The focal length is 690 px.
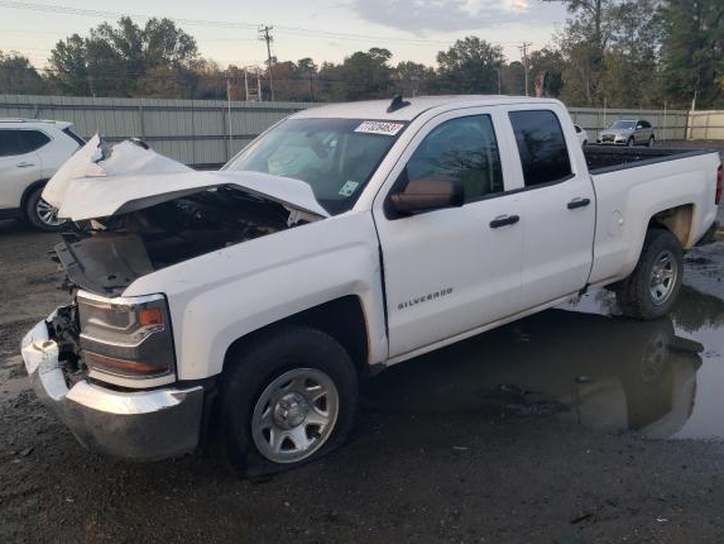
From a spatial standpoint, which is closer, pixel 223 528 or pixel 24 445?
pixel 223 528

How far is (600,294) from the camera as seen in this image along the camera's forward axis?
23.8 feet

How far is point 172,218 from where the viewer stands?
435 centimetres

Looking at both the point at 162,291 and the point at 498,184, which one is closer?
the point at 162,291

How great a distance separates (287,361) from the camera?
11.6 ft

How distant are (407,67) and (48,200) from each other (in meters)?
60.2

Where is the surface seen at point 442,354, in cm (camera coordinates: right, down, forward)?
(64, 66, 546)

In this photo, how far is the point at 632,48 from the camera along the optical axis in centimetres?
6253

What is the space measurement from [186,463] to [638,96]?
6658 cm

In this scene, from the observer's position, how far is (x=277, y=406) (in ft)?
11.8

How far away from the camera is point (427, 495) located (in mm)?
3469

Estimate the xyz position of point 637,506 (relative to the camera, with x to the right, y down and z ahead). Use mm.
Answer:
(1335, 1136, 3310)

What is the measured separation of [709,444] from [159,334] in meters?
3.12

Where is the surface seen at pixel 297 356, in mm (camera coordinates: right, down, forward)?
(-333, 435, 3558)

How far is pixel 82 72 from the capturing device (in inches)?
2235

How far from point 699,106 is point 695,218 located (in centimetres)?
6246

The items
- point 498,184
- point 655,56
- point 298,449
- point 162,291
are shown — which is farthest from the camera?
point 655,56

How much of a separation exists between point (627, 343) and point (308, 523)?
3.48 m

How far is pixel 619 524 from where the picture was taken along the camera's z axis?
3170 mm

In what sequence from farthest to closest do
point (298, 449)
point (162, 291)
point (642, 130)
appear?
1. point (642, 130)
2. point (298, 449)
3. point (162, 291)

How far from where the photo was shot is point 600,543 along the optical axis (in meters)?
3.03

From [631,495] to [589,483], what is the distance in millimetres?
207

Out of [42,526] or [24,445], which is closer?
[42,526]
